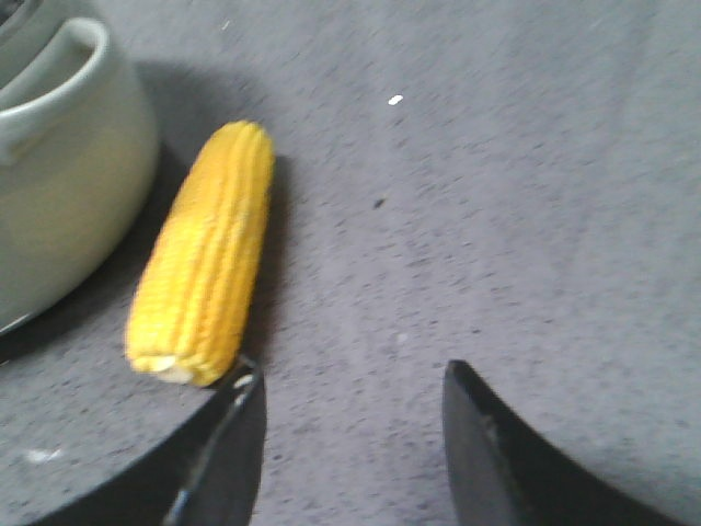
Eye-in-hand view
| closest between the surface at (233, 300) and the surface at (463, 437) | The surface at (463, 437) |
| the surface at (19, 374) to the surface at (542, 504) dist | 27.8 cm |
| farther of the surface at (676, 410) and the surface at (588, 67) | The surface at (588, 67) |
